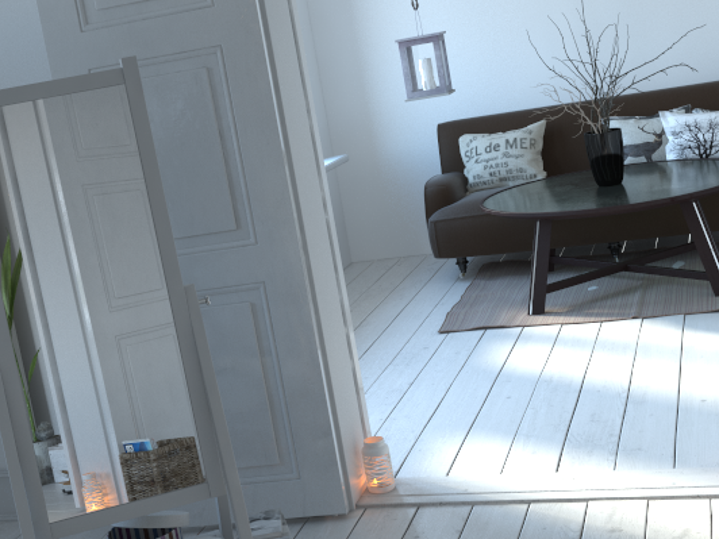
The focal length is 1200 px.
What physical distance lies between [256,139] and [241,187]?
15 cm

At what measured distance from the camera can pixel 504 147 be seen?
6.97 m

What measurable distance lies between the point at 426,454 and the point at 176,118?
148cm

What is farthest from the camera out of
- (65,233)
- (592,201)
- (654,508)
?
(592,201)

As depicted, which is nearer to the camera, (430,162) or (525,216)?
(525,216)

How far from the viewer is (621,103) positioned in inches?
275

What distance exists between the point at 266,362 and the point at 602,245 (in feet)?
12.7

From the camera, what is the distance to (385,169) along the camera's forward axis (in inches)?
302

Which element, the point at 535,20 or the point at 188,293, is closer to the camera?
the point at 188,293

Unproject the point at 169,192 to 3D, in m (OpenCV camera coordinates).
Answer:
(-0.57, -0.23, 3.57)

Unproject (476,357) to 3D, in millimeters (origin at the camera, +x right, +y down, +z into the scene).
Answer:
(496, 374, 5256)

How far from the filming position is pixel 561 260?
6.49 m

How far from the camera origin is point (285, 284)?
11.8 feet

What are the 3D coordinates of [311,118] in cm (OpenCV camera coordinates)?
(-15, -48, 382)

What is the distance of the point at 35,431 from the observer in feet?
9.60

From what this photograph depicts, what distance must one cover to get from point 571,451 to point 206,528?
1.21 meters

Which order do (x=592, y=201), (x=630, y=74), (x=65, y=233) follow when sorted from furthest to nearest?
1. (x=630, y=74)
2. (x=592, y=201)
3. (x=65, y=233)

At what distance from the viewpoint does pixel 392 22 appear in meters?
7.44

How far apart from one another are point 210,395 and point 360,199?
4.82m

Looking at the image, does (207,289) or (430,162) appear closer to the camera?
(207,289)

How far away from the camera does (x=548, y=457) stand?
4.00 meters

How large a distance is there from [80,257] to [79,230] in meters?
0.07

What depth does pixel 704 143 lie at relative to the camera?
6.55 metres
